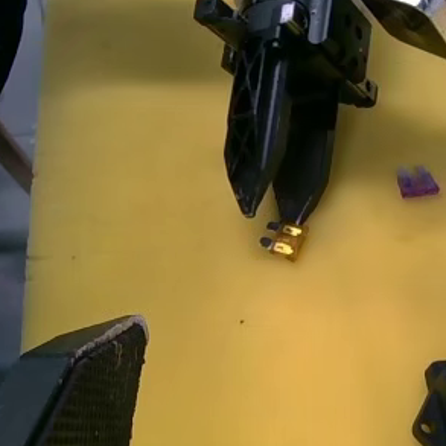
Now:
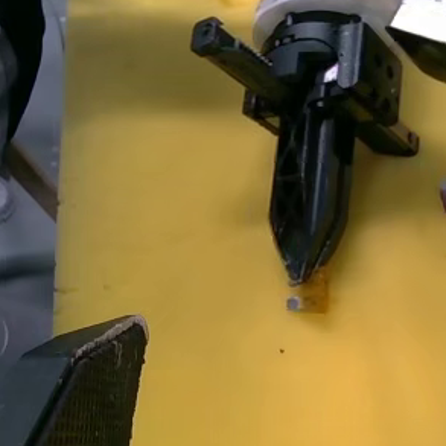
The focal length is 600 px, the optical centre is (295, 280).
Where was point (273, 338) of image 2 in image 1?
[234, 309]
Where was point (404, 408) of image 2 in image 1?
[353, 377]
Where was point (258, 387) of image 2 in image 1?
[217, 354]
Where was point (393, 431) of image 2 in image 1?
[342, 398]
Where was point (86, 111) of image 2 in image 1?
[63, 88]
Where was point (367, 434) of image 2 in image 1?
[318, 400]
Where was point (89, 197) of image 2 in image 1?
[63, 170]
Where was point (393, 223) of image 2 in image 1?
[353, 205]
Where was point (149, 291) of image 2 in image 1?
[119, 262]
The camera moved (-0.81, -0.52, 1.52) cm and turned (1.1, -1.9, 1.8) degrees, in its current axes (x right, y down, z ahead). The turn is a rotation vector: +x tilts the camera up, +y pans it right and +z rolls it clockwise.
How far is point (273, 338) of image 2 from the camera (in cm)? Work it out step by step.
Same point in image 1: (234, 309)
Lens distortion: small
Without the rotation = (234, 309) rotated by (-1.1, 1.9, -1.8) degrees = (255, 322)
Parallax in x = 255 - 273 = -18 px
Pixels from centre = 255 - 295 = -40 px
Depth = (focal length × move right - pixels from centre × move ahead) / parallax = (600 × (-0.81) - (-40) × 1.52) / (-18) = (-486 - (-60.8)) / (-18) = -425.2 / (-18) = 23.6 cm
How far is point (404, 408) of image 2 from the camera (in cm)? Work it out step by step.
Same point in image 1: (353, 377)
Lens distortion: small
Without the rotation = (353, 377) rotated by (-1.1, 1.9, -1.8) degrees = (377, 387)
Parallax in x = 377 - 404 = -27 px
Pixels from centre = 377 - 295 = 82 px
Depth = (focal length × move right - pixels from centre × move ahead) / parallax = (600 × (-0.81) - 82 × 1.52) / (-27) = (-486 - 124.64) / (-27) = -610.64 / (-27) = 22.6 cm
